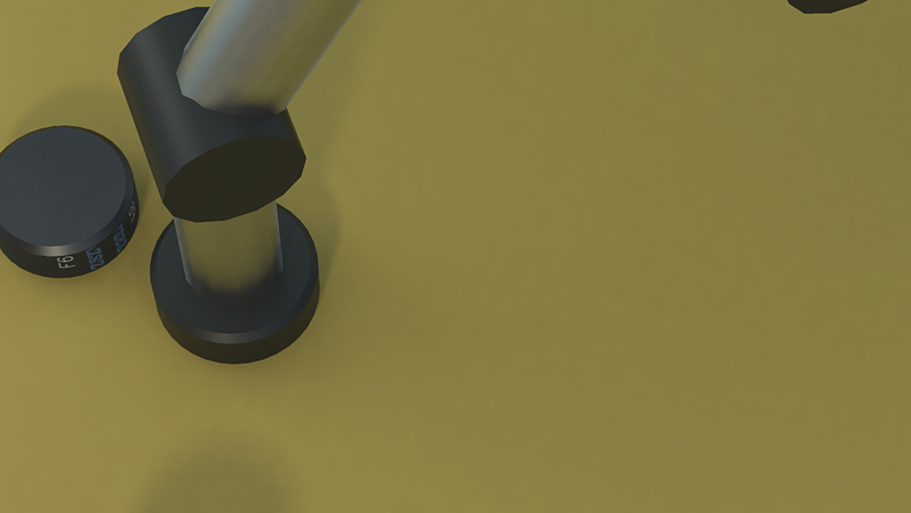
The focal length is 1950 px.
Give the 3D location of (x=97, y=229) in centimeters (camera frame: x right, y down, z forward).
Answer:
(-20.0, -1.5, 108.5)

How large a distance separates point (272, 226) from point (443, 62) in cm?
21.5

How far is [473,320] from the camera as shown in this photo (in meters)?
1.105

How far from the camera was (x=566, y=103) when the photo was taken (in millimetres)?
1174

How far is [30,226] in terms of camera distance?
108.5cm

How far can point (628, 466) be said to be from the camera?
3.499 feet

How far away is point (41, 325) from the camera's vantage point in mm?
1095

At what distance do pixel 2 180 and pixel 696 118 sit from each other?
40.9 cm

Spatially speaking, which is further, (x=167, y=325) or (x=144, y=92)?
(x=167, y=325)

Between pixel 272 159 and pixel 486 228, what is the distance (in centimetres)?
24.0

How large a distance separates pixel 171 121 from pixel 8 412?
9.86 inches

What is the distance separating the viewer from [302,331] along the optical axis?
1.091 meters

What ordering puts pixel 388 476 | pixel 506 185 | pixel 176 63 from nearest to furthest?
pixel 176 63, pixel 388 476, pixel 506 185

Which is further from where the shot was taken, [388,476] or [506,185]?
[506,185]

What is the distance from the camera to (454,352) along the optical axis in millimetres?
1095

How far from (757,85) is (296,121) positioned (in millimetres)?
281

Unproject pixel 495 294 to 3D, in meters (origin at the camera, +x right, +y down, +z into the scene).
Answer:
(0.023, 0.022, 1.113)

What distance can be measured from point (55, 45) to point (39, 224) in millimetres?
147

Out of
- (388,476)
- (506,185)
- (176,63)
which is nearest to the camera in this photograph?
(176,63)

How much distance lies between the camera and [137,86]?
3.031 feet

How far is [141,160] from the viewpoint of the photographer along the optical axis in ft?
3.761

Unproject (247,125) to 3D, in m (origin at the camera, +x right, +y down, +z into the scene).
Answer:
(-0.096, -0.061, 0.898)

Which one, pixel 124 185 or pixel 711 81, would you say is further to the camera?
pixel 711 81
